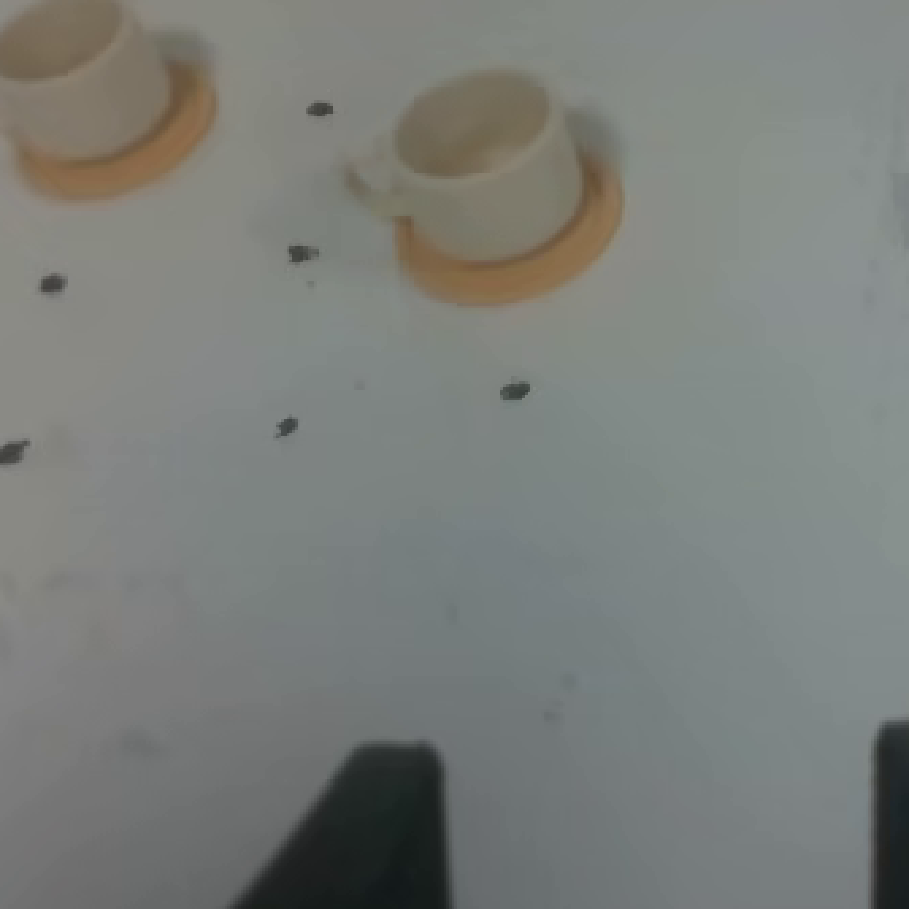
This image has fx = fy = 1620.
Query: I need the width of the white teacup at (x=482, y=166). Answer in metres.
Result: 0.06 metres.
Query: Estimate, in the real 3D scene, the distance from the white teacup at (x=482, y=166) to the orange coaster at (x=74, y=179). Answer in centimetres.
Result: 16 centimetres.
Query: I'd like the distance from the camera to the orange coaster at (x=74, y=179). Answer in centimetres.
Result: 58 centimetres.
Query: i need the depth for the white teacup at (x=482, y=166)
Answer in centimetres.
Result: 52 centimetres.
